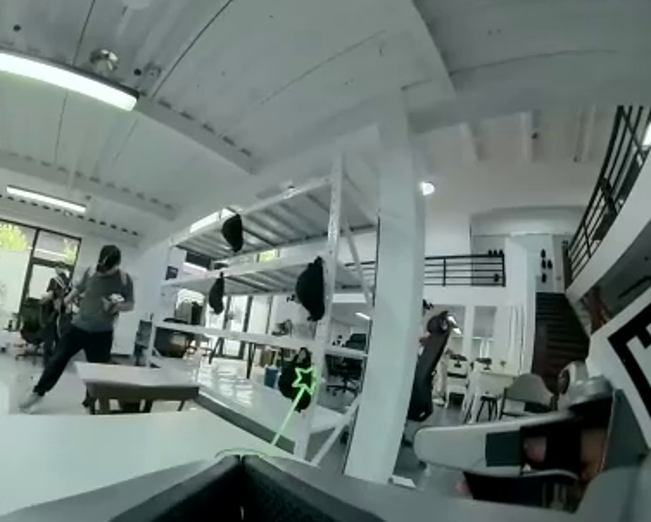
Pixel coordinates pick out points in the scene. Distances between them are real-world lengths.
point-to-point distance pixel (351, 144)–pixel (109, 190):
3.53 m.
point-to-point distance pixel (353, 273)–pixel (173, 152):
2.70 m.
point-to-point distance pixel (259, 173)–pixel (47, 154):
2.90 m.
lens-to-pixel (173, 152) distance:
2.82 m.
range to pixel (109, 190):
3.23 m.
